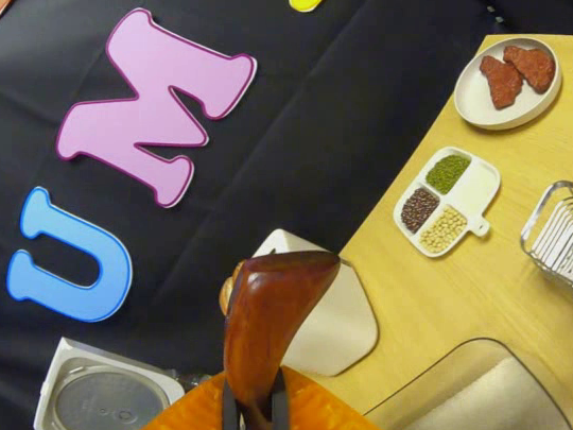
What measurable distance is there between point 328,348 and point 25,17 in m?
0.958

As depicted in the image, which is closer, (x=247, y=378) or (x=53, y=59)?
(x=247, y=378)

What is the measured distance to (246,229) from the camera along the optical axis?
714 mm

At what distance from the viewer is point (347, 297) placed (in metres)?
0.477

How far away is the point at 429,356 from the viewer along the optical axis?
1.188 ft

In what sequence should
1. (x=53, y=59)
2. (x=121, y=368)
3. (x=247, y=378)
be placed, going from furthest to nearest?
(x=53, y=59)
(x=121, y=368)
(x=247, y=378)

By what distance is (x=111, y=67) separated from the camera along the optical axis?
1.807ft

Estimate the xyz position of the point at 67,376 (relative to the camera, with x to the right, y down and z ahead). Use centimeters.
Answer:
(-33.2, 28.7, 38.7)

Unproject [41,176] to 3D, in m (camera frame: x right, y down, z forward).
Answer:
(-0.521, -0.097, 0.587)

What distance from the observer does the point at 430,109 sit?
68.6 centimetres

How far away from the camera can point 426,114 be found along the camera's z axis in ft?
2.256

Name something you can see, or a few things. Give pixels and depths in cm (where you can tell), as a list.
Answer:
- plate [508, 90]: 40.1 cm
- clear rice tray [478, 414]

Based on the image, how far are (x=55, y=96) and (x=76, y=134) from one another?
0.114m

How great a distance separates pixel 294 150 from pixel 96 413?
0.673 metres

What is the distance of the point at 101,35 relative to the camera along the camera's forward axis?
20.44 inches

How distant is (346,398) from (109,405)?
1.258 ft

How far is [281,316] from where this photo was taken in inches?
3.89
